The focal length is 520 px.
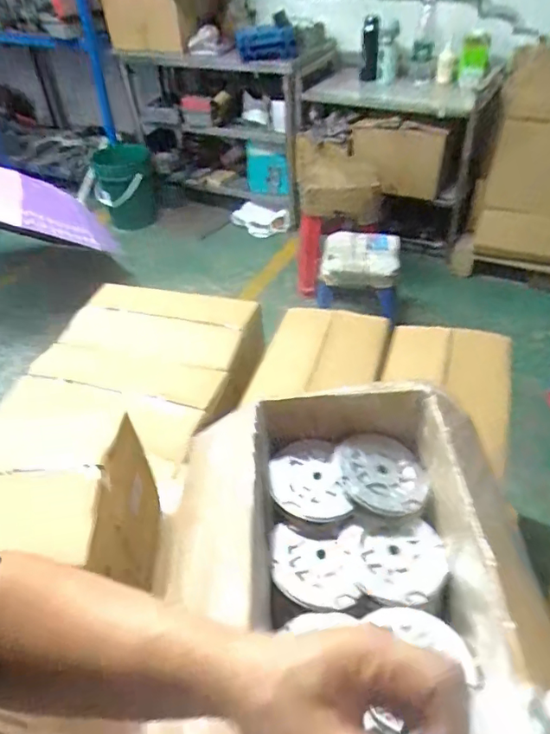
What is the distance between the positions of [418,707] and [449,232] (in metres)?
2.220

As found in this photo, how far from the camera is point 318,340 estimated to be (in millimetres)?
1140

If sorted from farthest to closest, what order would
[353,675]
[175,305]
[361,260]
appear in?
[361,260]
[175,305]
[353,675]

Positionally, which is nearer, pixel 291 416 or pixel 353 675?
pixel 353 675

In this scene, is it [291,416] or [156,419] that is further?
[156,419]

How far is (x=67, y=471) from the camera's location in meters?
0.656

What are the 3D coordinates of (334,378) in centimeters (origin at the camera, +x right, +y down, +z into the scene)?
(12.6, 2.5, 110.9)

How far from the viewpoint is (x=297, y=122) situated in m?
2.196

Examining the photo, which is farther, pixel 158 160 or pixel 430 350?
pixel 158 160

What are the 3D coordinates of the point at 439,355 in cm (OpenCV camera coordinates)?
(34.5, -2.4, 109.4)

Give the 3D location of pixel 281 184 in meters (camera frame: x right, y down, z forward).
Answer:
(0.029, -0.816, 2.344)

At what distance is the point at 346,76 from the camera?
223.6cm

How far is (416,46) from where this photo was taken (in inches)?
73.92

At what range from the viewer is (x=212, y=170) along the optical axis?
2.596 metres

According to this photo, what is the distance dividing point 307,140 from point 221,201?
87.1 centimetres

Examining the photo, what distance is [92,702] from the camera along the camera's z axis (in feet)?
1.055

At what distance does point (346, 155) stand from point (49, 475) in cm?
176.6

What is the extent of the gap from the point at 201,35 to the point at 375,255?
1.004 m

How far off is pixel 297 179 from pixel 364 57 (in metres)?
0.545

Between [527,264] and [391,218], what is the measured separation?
55.1 cm

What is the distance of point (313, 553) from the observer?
2.298 feet

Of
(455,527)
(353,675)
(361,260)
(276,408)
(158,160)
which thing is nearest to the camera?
(353,675)

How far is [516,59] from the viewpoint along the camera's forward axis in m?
1.780
